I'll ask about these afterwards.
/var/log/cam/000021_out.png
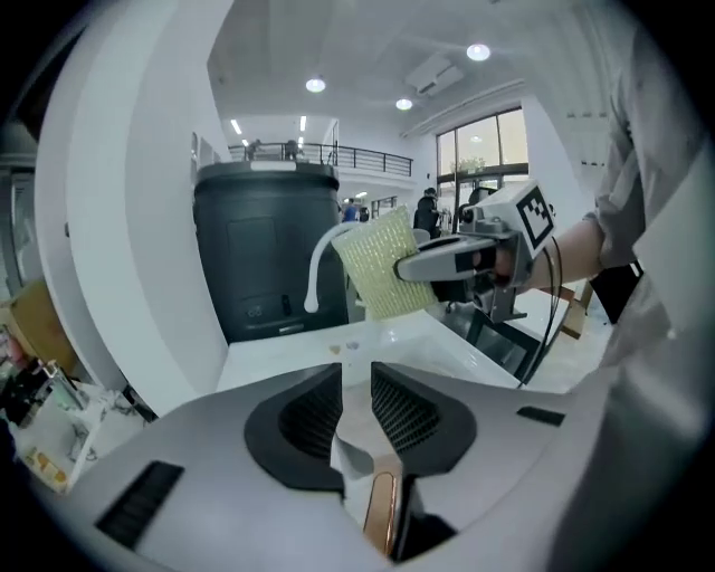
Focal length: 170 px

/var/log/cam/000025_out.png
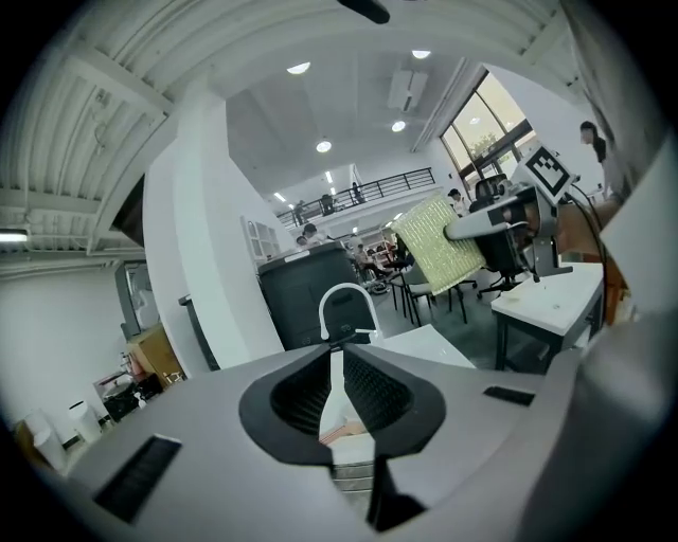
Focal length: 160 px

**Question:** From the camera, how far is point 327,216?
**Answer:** 586.2 centimeters

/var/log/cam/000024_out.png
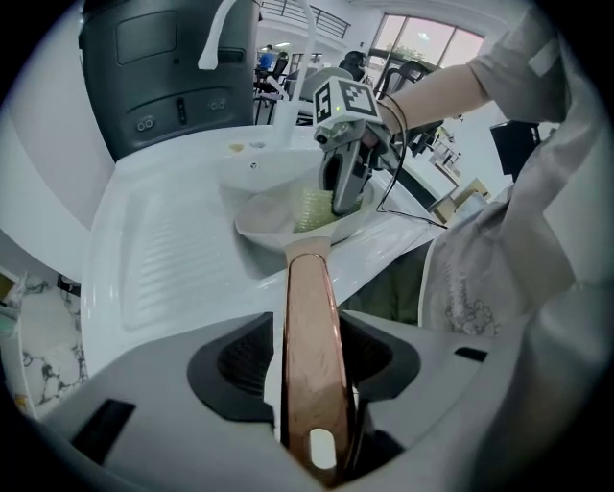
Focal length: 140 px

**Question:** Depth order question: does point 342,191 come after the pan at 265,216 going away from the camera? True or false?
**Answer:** false

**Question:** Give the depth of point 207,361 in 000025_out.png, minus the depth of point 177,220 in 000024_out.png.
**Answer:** 79.8 centimeters

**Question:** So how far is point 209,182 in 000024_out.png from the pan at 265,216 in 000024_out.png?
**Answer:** 15.9 centimeters

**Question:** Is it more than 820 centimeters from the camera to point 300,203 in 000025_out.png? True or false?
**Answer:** false

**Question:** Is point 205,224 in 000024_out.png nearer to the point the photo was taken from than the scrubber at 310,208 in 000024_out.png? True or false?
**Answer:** false

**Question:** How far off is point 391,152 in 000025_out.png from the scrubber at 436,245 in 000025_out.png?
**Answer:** 725.0 centimeters

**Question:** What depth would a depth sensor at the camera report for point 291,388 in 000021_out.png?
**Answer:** 7.6 centimeters

